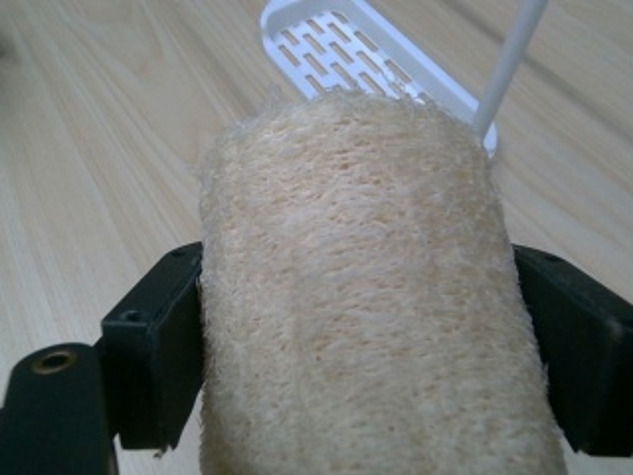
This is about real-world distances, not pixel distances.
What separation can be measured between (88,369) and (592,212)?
222mm

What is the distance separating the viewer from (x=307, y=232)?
7.0 centimetres

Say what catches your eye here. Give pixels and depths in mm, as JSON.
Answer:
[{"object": "loofah", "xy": [362, 287], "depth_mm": 66}]

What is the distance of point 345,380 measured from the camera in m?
0.063

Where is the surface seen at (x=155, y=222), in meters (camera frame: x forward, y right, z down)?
(0.210, -0.079, -0.007)

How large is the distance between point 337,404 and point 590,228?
0.623ft

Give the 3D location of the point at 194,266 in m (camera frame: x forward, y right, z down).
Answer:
(0.087, -0.024, 0.006)

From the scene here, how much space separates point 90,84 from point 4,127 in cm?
5.3

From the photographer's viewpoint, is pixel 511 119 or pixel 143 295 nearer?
pixel 143 295

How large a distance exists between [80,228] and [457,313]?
19.9cm

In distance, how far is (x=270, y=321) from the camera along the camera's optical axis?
69mm

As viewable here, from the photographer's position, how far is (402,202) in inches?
2.81

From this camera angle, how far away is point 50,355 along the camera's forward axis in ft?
0.210

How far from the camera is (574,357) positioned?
0.237ft

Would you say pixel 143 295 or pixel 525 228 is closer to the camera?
pixel 143 295

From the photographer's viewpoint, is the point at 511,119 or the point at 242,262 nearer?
the point at 242,262

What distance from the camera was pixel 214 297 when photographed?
0.253 feet

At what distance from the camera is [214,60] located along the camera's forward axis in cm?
26.2
